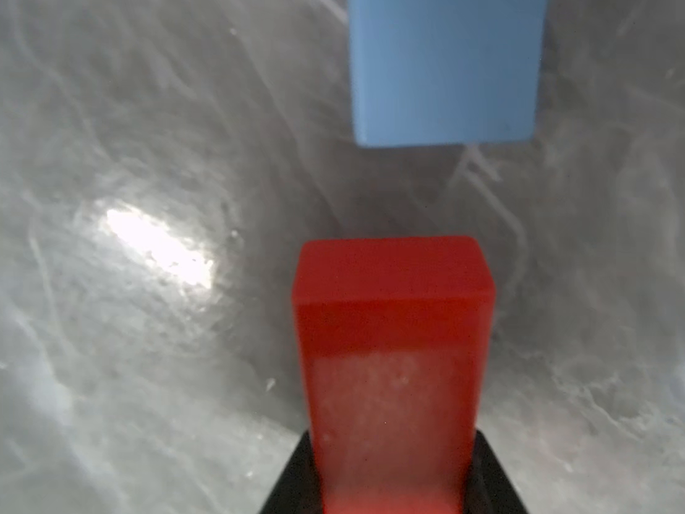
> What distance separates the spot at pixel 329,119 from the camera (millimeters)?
77 millimeters
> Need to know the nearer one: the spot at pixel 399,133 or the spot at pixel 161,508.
the spot at pixel 399,133
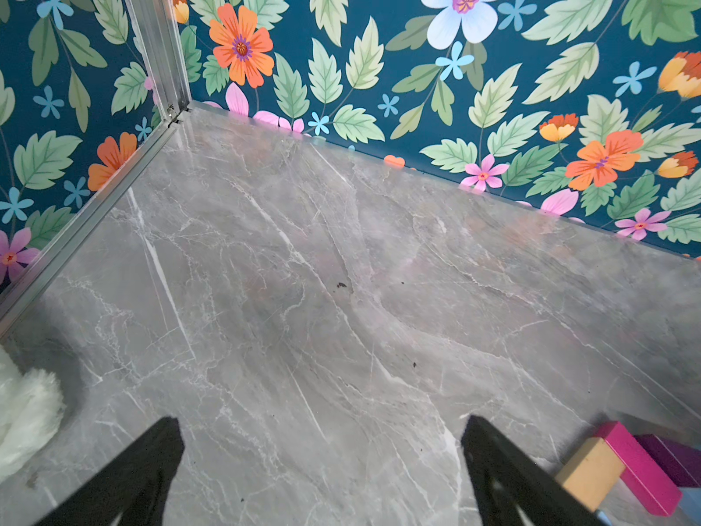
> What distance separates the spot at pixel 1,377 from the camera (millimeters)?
165 millimeters
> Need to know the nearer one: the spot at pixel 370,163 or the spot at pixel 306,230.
the spot at pixel 306,230
